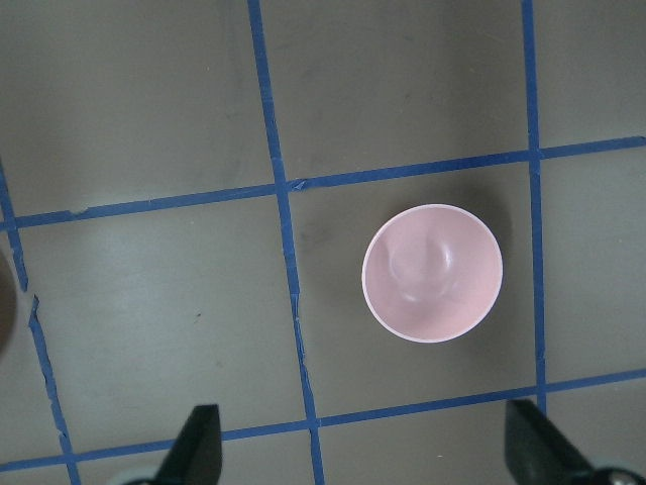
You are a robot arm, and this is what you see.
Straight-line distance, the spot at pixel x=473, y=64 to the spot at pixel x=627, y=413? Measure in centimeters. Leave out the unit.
39.2

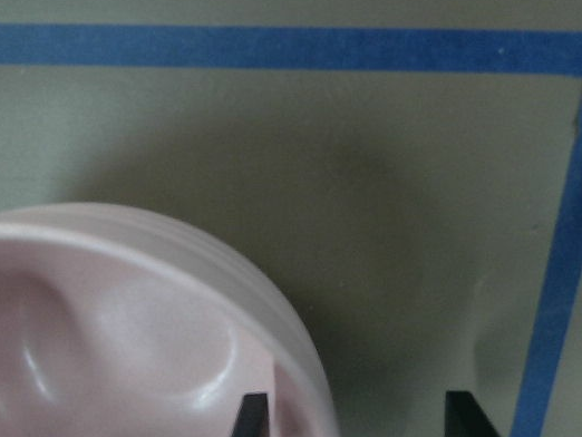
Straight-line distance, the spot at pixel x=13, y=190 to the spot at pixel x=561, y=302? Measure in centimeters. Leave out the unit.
16.5

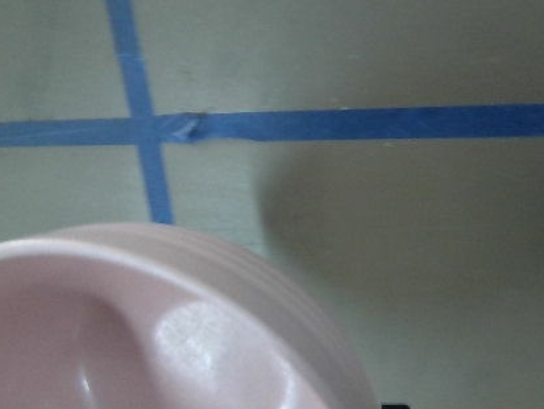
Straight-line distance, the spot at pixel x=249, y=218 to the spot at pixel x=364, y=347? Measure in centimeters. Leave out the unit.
6.3

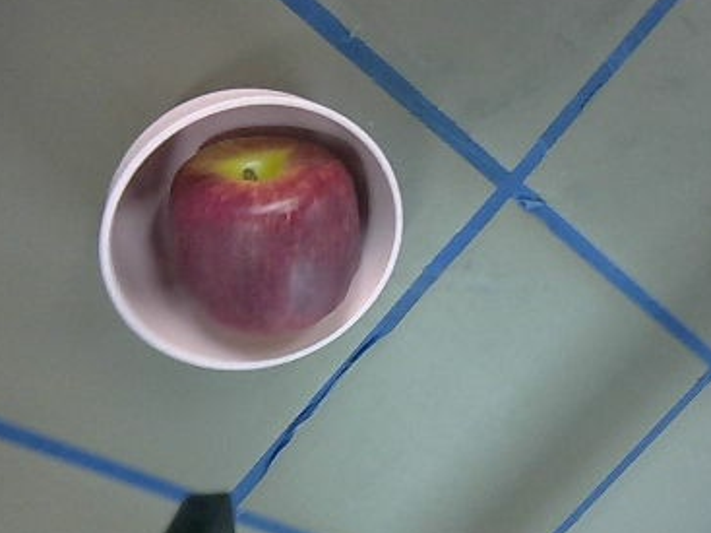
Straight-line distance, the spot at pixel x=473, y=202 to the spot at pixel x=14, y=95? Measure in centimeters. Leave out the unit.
21.4

